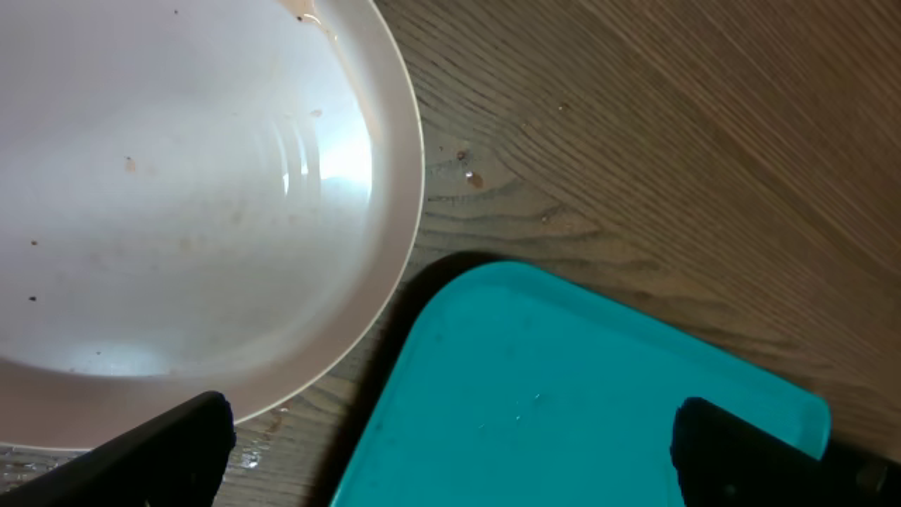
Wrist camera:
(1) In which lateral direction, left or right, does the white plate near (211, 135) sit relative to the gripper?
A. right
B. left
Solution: B
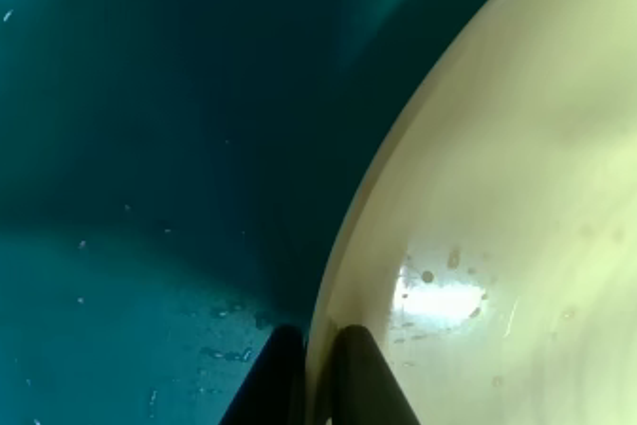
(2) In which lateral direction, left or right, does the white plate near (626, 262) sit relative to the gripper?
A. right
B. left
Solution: A
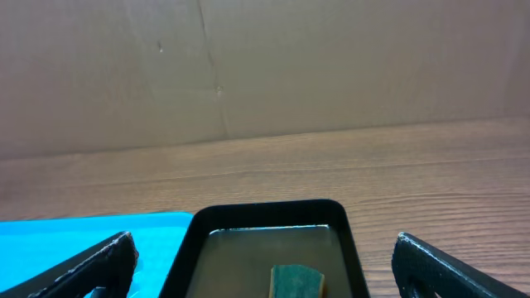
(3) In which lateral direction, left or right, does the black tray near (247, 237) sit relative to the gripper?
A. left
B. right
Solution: A
